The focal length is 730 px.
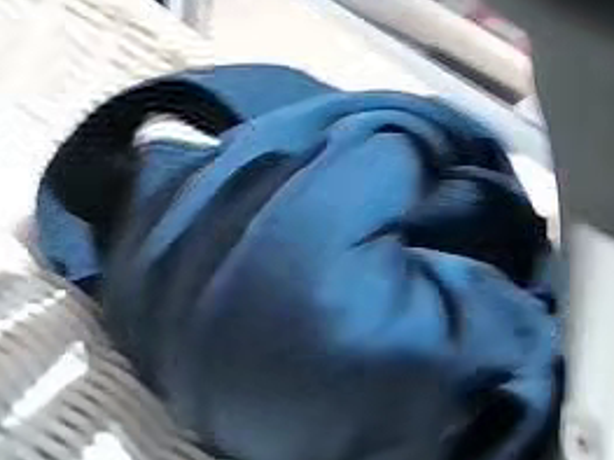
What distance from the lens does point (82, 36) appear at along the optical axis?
0.26 m

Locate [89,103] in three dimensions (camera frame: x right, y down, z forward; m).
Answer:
(-0.079, -0.046, 0.257)

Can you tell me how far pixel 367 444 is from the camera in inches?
6.43

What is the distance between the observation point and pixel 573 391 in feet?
0.30

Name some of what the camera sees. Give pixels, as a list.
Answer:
- blue garment (335,274)

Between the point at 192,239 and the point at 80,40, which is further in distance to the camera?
the point at 80,40

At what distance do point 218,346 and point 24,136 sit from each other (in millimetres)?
128

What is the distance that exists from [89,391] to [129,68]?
0.12 m

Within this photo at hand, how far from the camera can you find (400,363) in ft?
0.52

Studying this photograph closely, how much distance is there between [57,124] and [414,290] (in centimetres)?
15.7

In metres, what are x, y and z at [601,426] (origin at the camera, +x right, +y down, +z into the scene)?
(0.032, 0.022, 0.088)

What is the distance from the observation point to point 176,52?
0.26m

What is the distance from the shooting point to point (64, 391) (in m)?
0.17

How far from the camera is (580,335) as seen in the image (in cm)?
8.4

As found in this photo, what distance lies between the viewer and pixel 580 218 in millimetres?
73

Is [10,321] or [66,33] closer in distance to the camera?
[10,321]

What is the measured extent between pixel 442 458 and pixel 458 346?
0.081 feet
